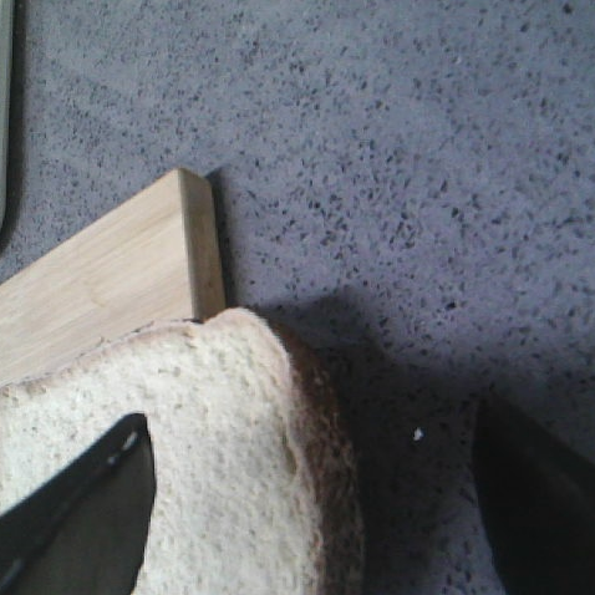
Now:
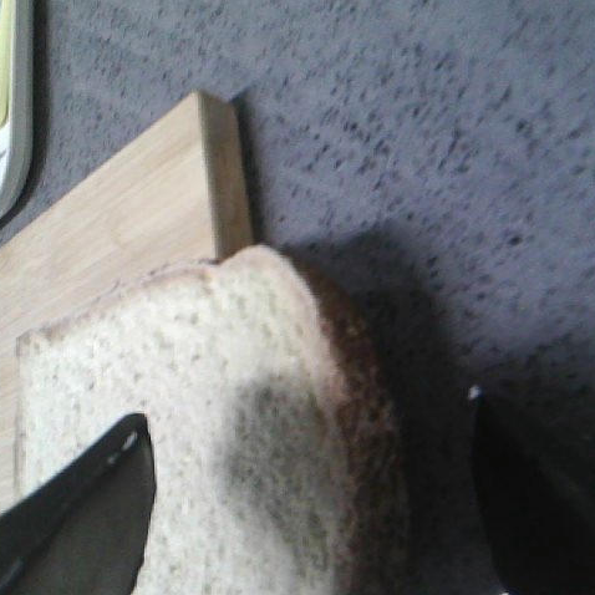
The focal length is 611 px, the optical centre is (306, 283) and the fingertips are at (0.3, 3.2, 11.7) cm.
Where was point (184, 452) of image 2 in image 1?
[165, 493]
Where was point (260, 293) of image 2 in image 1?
[239, 348]
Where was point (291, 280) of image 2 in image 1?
[267, 337]
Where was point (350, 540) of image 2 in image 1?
[316, 561]
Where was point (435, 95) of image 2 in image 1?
[386, 183]
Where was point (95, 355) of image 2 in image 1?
[77, 406]
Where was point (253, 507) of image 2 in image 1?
[229, 539]
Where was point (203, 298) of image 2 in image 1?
[186, 353]
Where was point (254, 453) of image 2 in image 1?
[231, 491]
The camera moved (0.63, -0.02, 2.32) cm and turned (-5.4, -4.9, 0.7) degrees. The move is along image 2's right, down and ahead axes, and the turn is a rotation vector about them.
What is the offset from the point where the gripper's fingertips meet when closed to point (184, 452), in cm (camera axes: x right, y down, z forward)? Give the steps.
Match in image 1: (165, 493)
Lens distortion: small
With the camera's turn undone = (165, 493) rotated by (5.4, 4.9, -0.7) degrees = (224, 429)
Shift in x = 224 - 184 = 40 px
Pixels from centre = 224 - 306 = -82 px
Depth = (focal length × move right - pixels from centre × move ahead) / shift = (611 × 0.63 - (-82) × 2.32) / 40 = (384.93 - (-190.24)) / 40 = 575.17 / 40 = 14.4 cm
Right of the camera = (x - centre x) × depth / focal length = (184 - 306) × 14.4 / 611 = -2.9 cm
Down from the camera = (y - centre y) × depth / focal length = (452 - 283) × 14.4 / 611 = 4.0 cm
Offset = (right, down, depth) - fingertips = (-2.9, 4.0, 14.4) - (0.3, 3.2, 11.7) = (-3.2, 0.8, 2.7) cm
Would closing now pinch that exact spot? no
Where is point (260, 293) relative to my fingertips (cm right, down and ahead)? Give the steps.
Match in image 1: (239, 348)
Lens distortion: small
With the camera's turn undone = (239, 348) rotated by (5.4, 4.9, -0.7) degrees = (292, 290)
Shift in x = 292 - 260 = 32 px
Pixels from centre = 292 - 306 = -14 px
Depth = (focal length × move right - pixels from centre × move ahead) / shift = (611 × 0.63 - (-14) × 2.32) / 32 = (384.93 - (-32.48)) / 32 = 417.41 / 32 = 13.0 cm
Right of the camera = (x - centre x) × depth / focal length = (260 - 306) × 13.0 / 611 = -1.0 cm
Down from the camera = (y - centre y) × depth / focal length = (293 - 283) × 13.0 / 611 = 0.2 cm
Offset = (right, down, depth) - fingertips = (-1.0, 0.2, 13.0) - (0.3, 3.2, 11.7) = (-1.3, -3.0, 1.3) cm
Would closing now pinch that exact spot? no
